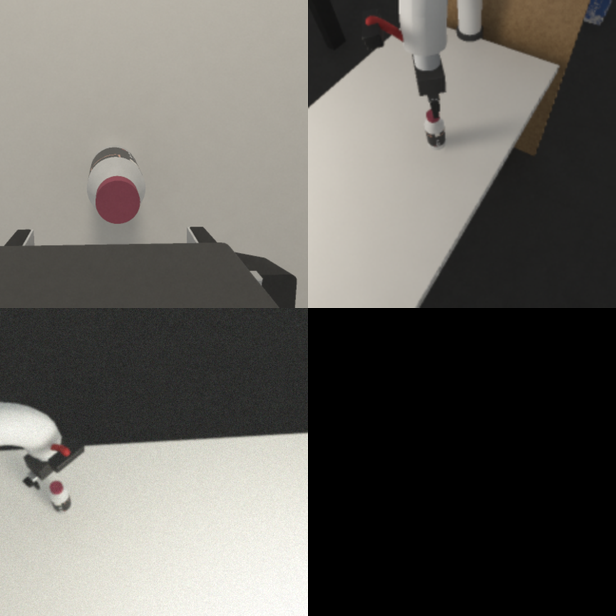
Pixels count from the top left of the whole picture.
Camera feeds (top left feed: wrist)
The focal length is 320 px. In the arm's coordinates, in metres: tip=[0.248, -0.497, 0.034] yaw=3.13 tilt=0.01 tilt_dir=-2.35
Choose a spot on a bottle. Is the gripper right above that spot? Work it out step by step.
Bottle: at (115, 185)
Where the gripper would land: (109, 207)
Offset right in the picture ≈ 0.005 m
Offset up in the picture ≈ 0.016 m
Picture right, in the arm's axes = (cos(yaw), sin(yaw)) = (cos(3.13), sin(3.13)) = (-1.000, 0.012)
Picture up, in the arm's axes = (-sin(yaw), cos(yaw)) = (-0.012, -1.000)
Move = offset right * picture right + offset up * picture up = 0.005 * (-1.000, 0.012) + 0.016 * (-0.012, -1.000) = (-0.005, -0.016) m
New position = tip + move = (0.248, -0.497) + (-0.005, -0.016) = (0.243, -0.513) m
Length of the move = sqrt((-0.005)^2 + (-0.016)^2) = 0.017 m
Lined up (within 0.02 m)? 0.017 < 0.02, so yes
